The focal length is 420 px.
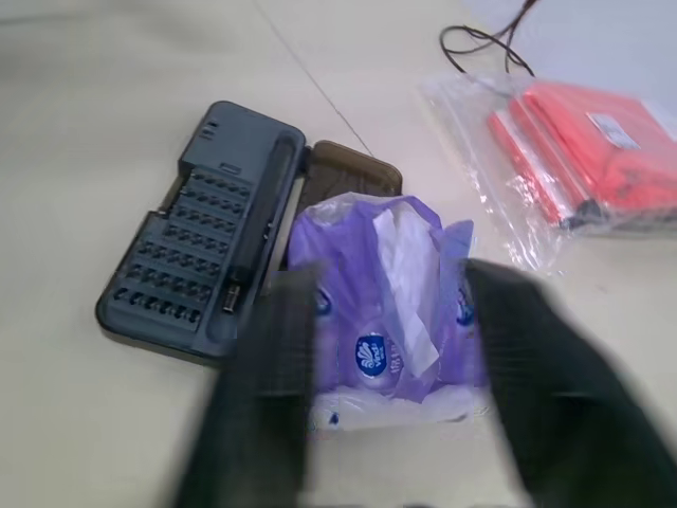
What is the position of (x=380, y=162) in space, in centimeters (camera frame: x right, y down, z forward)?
(4.2, -8.0, 36.8)

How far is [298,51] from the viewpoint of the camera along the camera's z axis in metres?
0.459

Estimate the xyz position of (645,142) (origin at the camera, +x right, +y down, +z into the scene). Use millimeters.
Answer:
(356, -127, 469)

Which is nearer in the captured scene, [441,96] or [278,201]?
[278,201]

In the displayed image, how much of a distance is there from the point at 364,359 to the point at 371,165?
22.7 cm

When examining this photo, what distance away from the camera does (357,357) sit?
0.179 meters

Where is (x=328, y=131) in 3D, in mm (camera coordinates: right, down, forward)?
(-4, -117, 399)

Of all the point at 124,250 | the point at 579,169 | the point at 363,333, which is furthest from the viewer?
the point at 579,169

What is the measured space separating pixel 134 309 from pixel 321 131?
0.808 ft

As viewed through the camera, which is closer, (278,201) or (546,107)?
(278,201)

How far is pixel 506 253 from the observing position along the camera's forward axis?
1.241 ft

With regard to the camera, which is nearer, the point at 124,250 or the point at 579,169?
the point at 124,250

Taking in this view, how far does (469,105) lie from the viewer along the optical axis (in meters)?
0.482

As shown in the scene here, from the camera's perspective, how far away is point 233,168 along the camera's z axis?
0.989 ft

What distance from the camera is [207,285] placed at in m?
0.240

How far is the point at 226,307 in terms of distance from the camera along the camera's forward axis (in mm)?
238

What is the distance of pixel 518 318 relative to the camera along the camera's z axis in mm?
75

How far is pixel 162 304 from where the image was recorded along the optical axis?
22.7 centimetres

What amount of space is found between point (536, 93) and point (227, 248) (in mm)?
388

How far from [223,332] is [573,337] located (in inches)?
7.65

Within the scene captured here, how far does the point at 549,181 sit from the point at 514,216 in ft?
0.144

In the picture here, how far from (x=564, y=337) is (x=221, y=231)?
0.228 meters

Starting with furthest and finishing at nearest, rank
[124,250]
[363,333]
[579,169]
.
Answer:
[579,169]
[124,250]
[363,333]
